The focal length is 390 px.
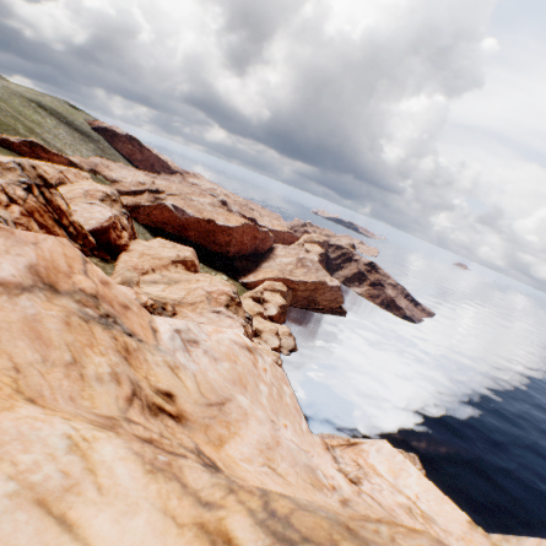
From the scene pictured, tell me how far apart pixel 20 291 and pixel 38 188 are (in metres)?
42.3

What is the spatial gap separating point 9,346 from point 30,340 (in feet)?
1.56

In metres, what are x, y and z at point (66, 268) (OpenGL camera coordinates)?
(-5.14, 0.07, -9.54)

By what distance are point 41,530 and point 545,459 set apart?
79.9m

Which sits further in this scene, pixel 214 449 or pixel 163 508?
pixel 214 449

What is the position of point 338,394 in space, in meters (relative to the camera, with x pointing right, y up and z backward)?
(9.42, -18.13, -56.60)

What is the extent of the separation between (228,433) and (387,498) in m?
6.61

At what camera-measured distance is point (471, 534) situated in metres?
12.2

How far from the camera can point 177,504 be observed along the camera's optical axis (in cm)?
520

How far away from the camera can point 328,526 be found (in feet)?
18.0

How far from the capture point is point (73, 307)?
28.1ft

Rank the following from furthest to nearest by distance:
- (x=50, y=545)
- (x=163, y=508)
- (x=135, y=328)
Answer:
(x=135, y=328) → (x=163, y=508) → (x=50, y=545)

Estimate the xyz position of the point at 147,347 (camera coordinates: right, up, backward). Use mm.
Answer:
(-3337, -2032, -10080)

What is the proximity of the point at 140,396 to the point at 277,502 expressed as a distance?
152 inches

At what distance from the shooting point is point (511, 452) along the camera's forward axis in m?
60.7

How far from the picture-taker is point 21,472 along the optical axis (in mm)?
4487

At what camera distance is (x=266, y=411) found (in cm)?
1322

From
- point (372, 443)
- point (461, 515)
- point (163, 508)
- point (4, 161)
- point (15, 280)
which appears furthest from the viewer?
point (4, 161)

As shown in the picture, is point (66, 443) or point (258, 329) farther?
point (258, 329)

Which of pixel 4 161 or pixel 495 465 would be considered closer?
pixel 4 161

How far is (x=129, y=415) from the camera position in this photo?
7349mm

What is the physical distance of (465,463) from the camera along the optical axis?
5251cm

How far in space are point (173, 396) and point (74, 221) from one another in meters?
45.5
